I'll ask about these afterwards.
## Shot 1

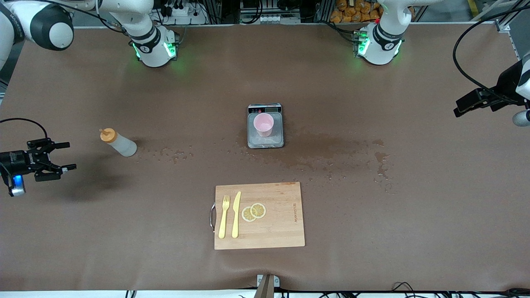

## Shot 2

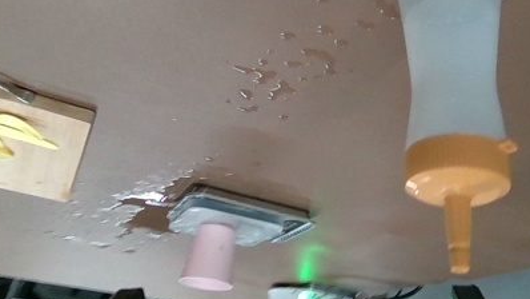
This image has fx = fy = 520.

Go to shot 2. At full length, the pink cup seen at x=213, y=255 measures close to 9 cm.
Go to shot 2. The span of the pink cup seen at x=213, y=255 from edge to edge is 6 cm.
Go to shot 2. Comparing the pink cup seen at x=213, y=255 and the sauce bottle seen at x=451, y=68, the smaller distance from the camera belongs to the sauce bottle.
